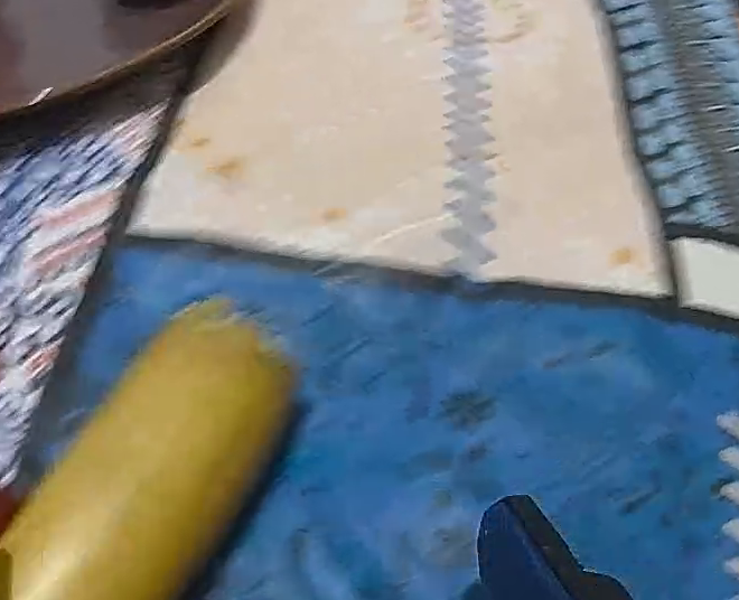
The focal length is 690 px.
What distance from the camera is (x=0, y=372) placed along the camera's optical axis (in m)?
0.163

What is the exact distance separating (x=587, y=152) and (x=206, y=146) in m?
0.134

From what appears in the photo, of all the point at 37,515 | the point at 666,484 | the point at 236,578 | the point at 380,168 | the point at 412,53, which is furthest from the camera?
the point at 412,53

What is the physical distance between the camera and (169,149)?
0.220 meters

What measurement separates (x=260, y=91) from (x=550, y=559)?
198 millimetres

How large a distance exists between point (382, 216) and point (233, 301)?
0.054m

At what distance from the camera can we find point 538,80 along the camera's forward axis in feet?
0.849

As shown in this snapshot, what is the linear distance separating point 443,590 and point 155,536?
67 millimetres

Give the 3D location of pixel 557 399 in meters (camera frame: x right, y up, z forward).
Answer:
(0.051, -0.026, 0.180)

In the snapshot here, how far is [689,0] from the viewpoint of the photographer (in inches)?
12.29

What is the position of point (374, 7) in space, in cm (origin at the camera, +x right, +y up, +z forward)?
(0.7, 12.6, 28.3)

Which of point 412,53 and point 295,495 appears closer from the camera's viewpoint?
point 295,495

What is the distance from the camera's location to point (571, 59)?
0.269 meters

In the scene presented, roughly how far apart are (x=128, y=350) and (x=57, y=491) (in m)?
0.056

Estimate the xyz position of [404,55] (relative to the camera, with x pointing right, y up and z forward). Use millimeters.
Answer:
(17, 95, 262)

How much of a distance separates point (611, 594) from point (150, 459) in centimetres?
9.0

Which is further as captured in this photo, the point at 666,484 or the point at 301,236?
the point at 301,236

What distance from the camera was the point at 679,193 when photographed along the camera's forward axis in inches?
9.06

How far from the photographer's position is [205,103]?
0.237 m

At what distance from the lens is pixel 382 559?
153mm

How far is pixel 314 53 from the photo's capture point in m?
0.260

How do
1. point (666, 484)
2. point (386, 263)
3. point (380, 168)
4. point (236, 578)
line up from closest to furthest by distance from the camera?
point (236, 578), point (666, 484), point (386, 263), point (380, 168)
